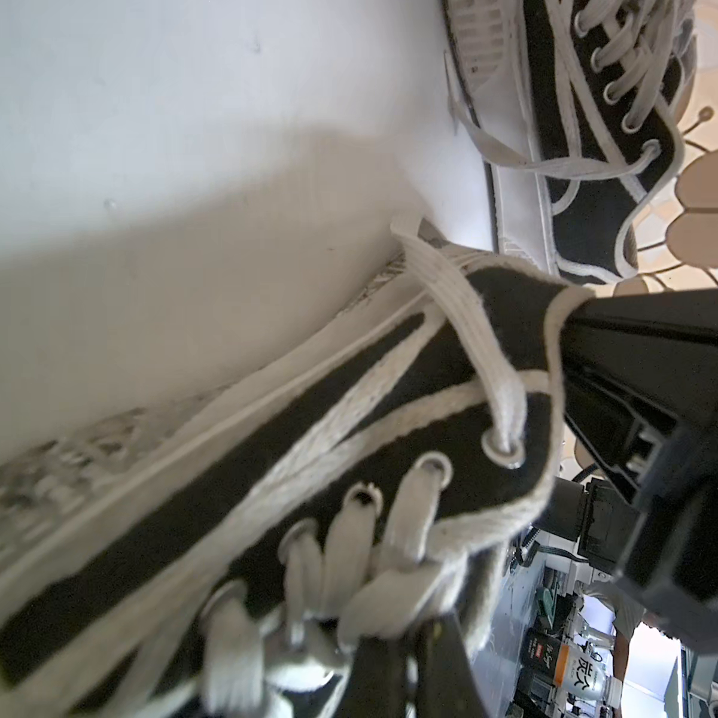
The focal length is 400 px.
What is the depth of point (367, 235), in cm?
14.4
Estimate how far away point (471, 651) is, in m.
0.09
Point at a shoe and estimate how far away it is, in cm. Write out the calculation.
Location: (575, 73)
Opposite edges: (474, 141), (681, 141)
Size in the image = 681 - 474 = 207 px
Real size ≈ 9.0 cm
Depth = focal length · real size / size in the image = 400 · 9.0 / 207 = 17.4 cm
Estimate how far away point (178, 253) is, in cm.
8.5
